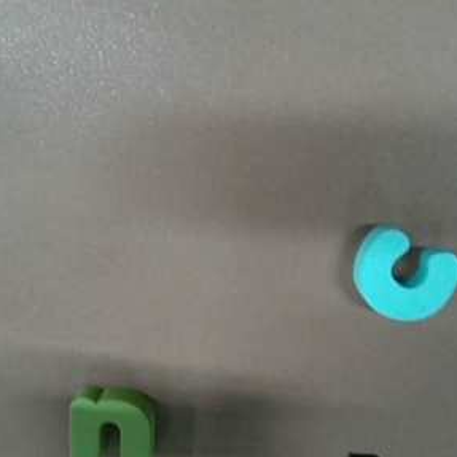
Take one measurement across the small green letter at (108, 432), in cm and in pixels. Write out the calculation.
Real size ≈ 2.4 cm
Opposite edges: (71, 430), (155, 435)
Size in the image = √((155 - 71)² + (435 - 430)²) = 84 px
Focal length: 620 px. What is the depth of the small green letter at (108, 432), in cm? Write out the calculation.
Distance from the camera = focal length × real size / size in the image = 620 × 2.4 / 84 = 17.7 cm
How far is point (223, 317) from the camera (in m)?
0.171
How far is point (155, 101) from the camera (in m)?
0.159
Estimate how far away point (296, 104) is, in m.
0.157
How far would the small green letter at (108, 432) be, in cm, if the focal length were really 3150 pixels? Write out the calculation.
Distance from the camera = focal length × real size / size in the image = 3150 × 2.4 / 84 = 90.0 cm
